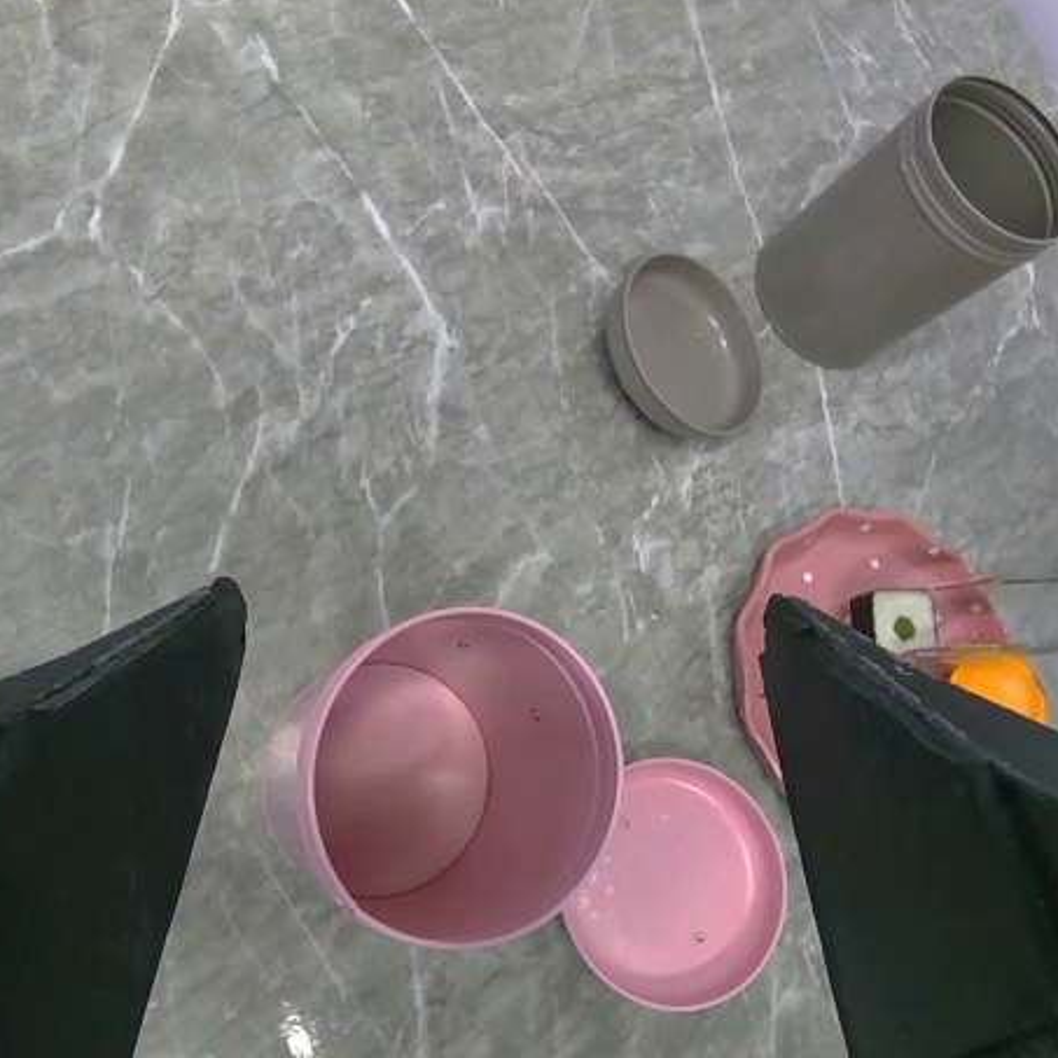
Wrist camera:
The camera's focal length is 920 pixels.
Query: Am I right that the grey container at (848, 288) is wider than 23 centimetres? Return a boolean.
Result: False
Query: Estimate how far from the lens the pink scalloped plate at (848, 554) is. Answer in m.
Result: Looks like 0.547 metres.
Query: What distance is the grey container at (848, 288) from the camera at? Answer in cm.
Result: Its depth is about 53.2 centimetres.
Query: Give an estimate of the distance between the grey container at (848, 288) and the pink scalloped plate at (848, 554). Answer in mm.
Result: Around 157 millimetres, point to point.
